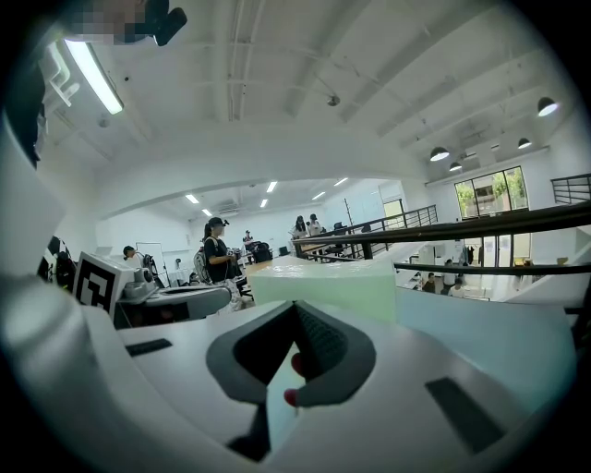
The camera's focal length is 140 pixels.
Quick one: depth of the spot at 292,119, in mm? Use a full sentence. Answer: The spot at 292,119 lies at roughly 2524 mm from the camera.
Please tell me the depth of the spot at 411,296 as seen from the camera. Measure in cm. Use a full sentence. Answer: Measured from the camera, the spot at 411,296 is 48.5 cm away.
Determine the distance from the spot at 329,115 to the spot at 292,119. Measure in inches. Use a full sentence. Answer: As the crow flies, the spot at 329,115 to the spot at 292,119 is 37.9 in.
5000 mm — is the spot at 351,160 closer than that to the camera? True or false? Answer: True
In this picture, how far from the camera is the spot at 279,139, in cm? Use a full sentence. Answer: The camera sees the spot at 279,139 at a depth of 240.4 cm.
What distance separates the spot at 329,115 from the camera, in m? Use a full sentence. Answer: The spot at 329,115 is at a depth of 2.683 m.
